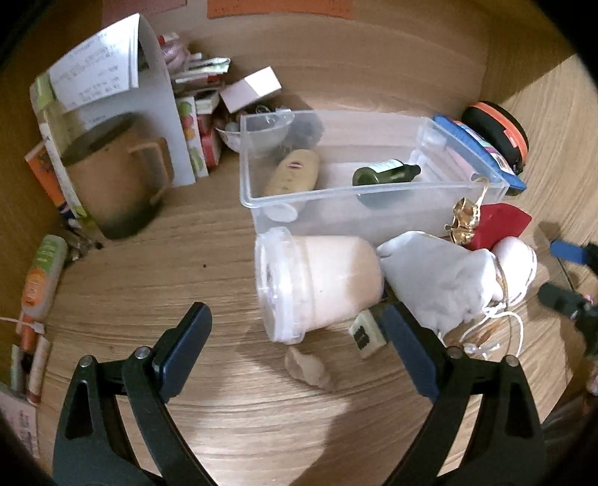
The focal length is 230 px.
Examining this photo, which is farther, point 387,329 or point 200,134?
point 200,134

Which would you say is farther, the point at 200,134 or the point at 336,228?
the point at 200,134

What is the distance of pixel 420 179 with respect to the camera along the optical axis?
28.4 cm

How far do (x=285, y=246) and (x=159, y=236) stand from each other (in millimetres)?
164

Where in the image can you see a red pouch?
(501, 224)

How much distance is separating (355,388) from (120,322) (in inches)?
7.52

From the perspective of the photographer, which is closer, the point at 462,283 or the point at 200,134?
the point at 462,283

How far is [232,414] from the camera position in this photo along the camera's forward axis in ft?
0.362

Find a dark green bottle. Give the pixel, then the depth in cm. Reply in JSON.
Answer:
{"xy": [385, 173], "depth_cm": 20.6}

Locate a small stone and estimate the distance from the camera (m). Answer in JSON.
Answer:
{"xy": [306, 369], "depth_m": 0.123}

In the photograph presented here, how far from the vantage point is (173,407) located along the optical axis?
0.107 metres

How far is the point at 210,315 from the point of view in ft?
0.344

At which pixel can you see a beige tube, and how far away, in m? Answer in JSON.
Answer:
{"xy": [293, 171], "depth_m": 0.226}

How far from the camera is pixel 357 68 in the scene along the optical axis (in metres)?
0.283

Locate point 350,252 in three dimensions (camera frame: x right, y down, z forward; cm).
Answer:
(3.0, 0.6, 13.0)

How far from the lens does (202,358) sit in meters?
0.135

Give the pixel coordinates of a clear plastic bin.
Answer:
[261,194]

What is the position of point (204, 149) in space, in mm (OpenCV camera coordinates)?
(-115, -111, 246)

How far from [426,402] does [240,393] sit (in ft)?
0.416

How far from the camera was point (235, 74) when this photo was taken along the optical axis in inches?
10.46

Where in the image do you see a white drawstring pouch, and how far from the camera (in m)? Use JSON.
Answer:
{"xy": [438, 276], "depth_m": 0.129}

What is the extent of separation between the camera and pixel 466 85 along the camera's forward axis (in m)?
0.290

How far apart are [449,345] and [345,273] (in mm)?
112
